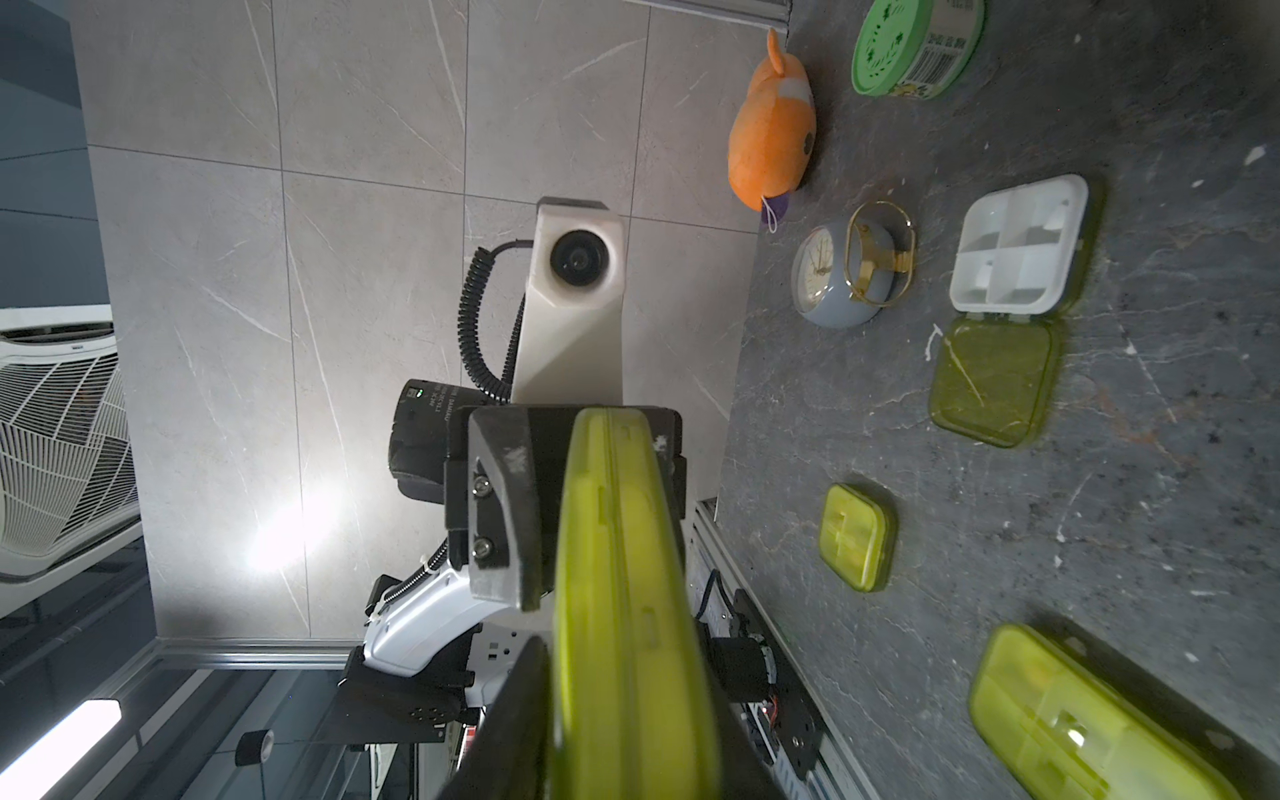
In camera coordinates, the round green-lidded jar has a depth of 30 cm.
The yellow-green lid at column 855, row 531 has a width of 6 cm.
